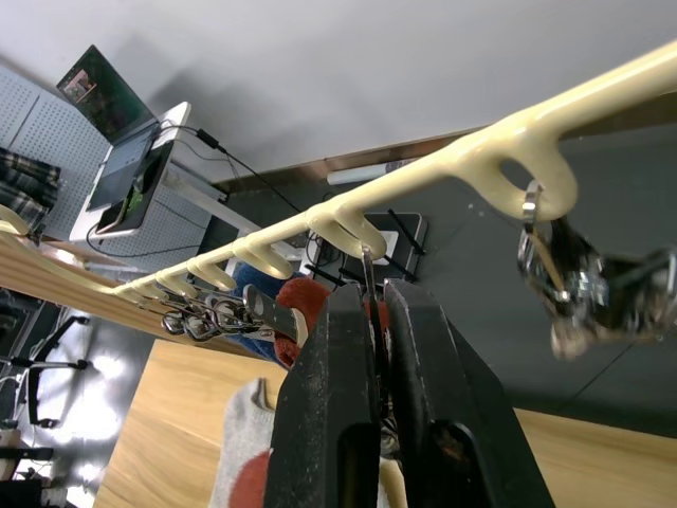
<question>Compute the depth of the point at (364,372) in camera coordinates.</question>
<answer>I'd estimate 6.5 cm.</answer>
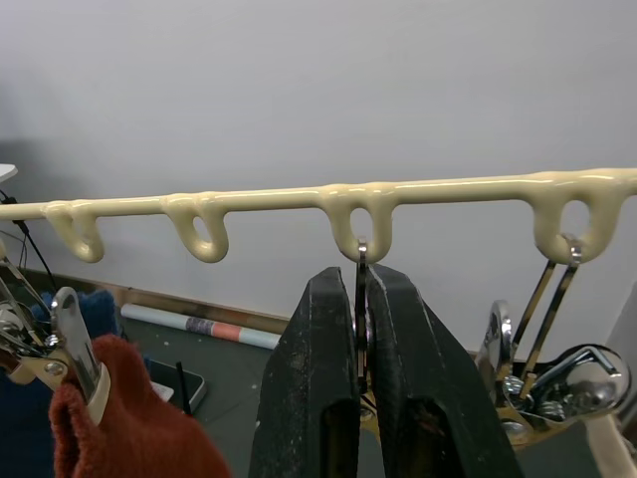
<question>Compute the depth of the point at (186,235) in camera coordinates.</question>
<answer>I'd estimate 11.3 cm.</answer>
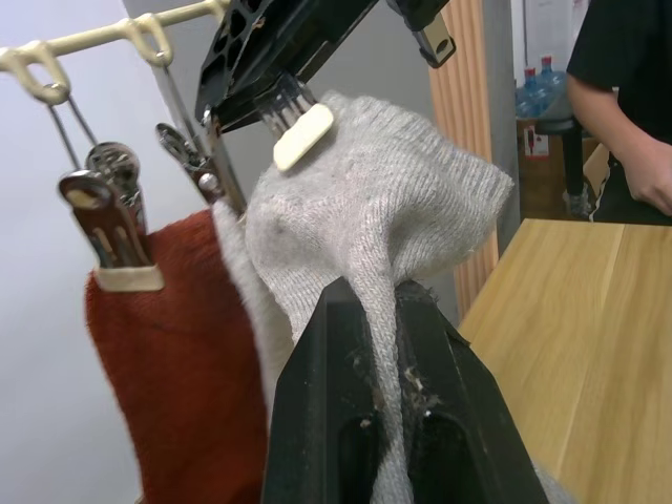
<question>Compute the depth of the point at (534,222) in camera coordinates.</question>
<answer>I'd estimate 47.1 cm.</answer>
